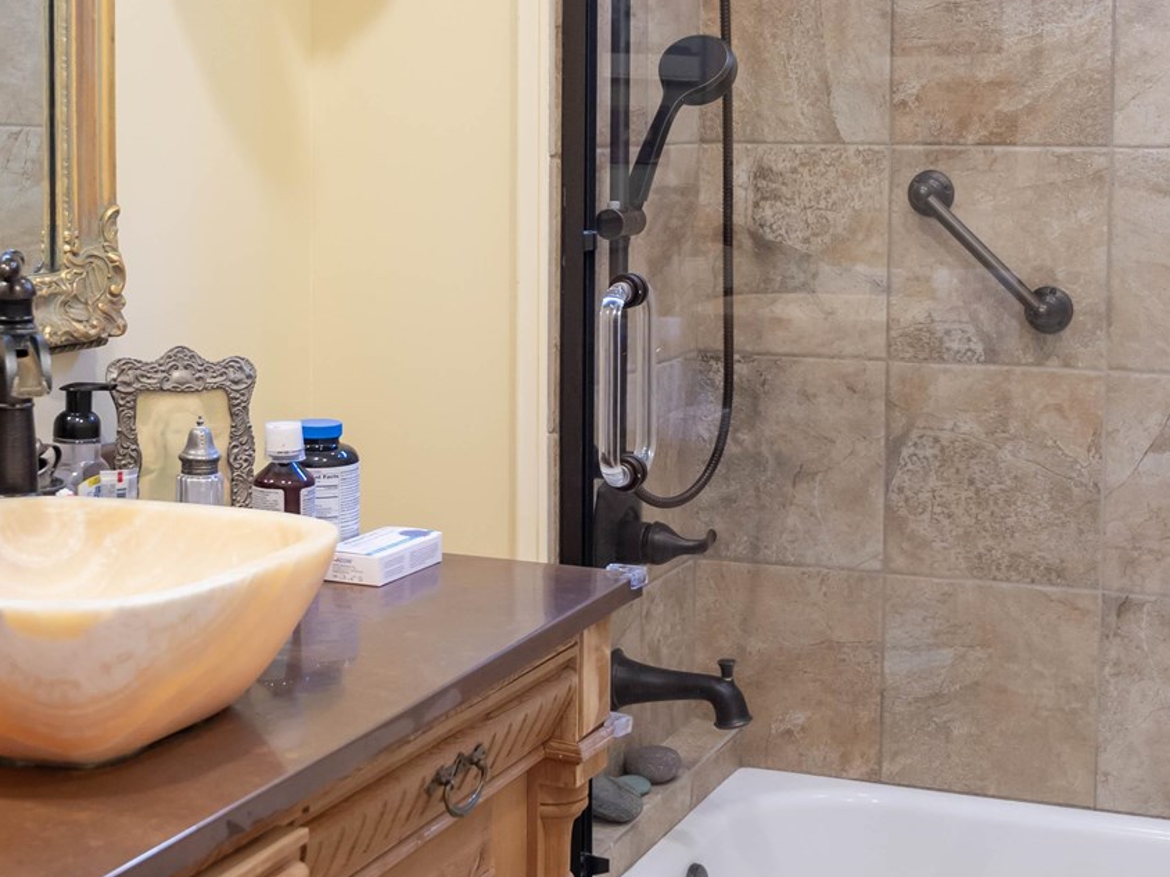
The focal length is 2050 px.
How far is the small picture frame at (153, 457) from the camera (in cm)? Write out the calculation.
Opposite edges: (170, 348), (170, 499)
Physical span ≈ 14.6 cm
Span in pixels = 499 − 348 = 151 px
Depth = focal length × physical span / span in pixels = 2050 × 14.6 / 151 = 198.2 cm
